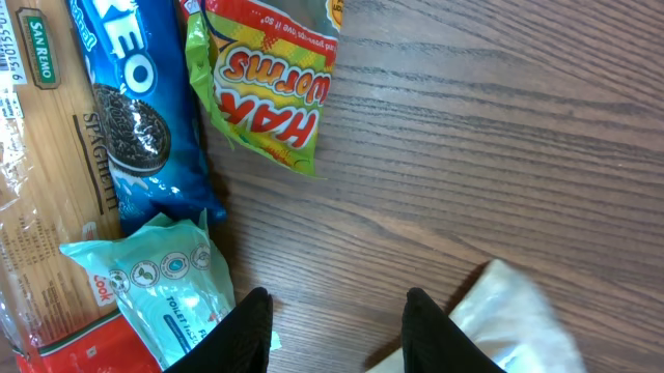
Question: Of the gripper's left or right sides in the wrist camera view, which one has the teal wipes pack at (164,267)? Format: JSON
Answer: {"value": "left"}

Question: Calling sorted(objects, key=lambda o: o.y) on pixel coordinates with y pointing down, which is last, the teal wipes pack at (164,267) or the Oreo pack at (126,29)? Format: JSON
Answer: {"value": "the teal wipes pack"}

Question: Printing this photo line by line beginning at the top, would the teal wipes pack at (164,267) start printing later than the Oreo pack at (126,29)? Format: JSON
Answer: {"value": "yes"}

